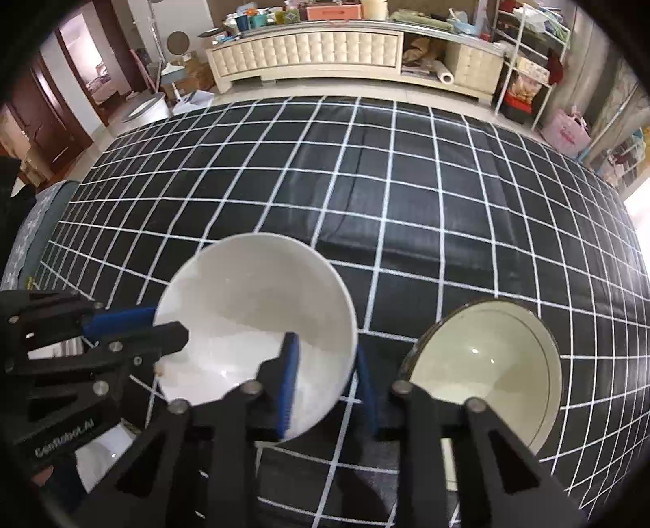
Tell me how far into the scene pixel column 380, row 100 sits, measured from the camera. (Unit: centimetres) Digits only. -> 27.0
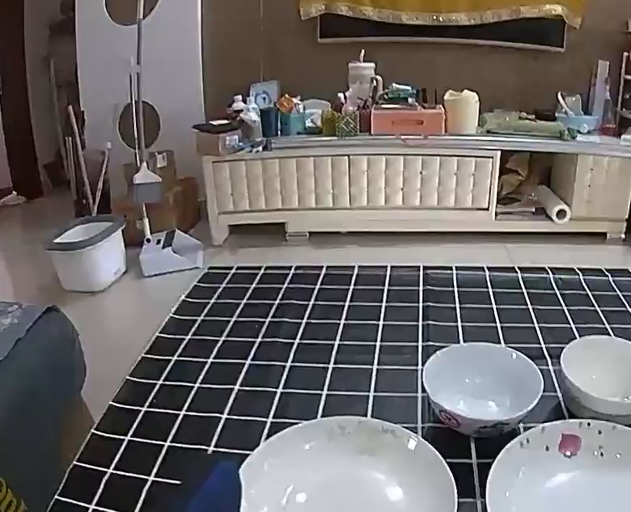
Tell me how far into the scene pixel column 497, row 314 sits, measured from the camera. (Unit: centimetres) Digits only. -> 60.1
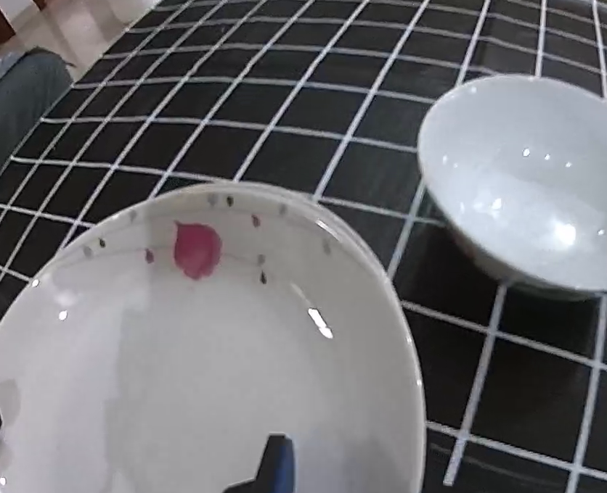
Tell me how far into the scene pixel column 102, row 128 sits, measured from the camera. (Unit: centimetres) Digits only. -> 30.9
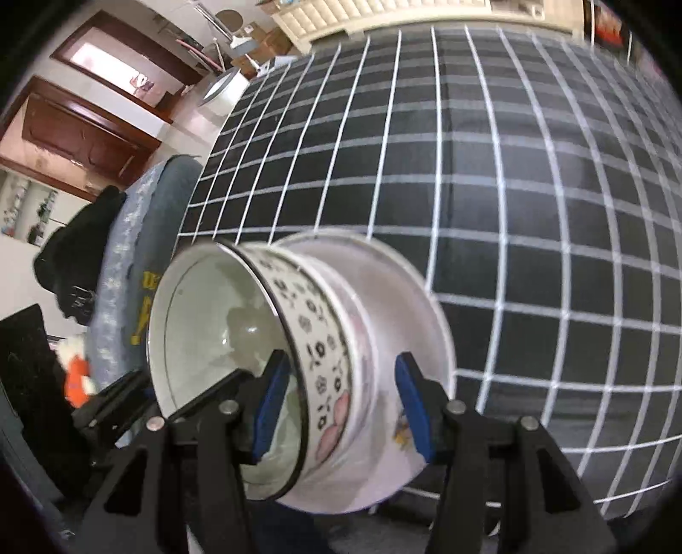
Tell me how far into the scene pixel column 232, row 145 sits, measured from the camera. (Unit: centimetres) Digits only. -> 31.6
